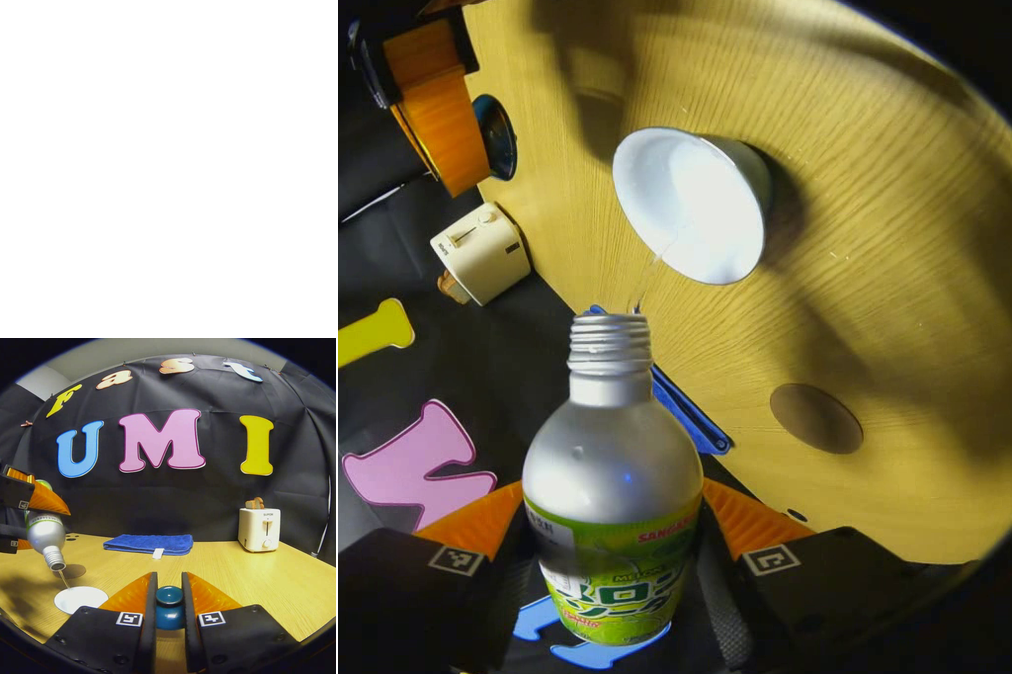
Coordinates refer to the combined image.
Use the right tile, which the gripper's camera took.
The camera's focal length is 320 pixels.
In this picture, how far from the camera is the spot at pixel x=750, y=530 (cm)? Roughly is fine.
9 centimeters
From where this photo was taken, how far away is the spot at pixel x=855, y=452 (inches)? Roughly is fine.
10 inches
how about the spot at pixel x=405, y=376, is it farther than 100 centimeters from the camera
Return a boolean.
false
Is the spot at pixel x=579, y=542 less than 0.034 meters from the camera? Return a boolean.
false
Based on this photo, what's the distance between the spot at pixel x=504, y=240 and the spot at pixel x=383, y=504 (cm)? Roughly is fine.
62 centimeters
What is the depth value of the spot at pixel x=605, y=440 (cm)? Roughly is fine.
9 centimeters
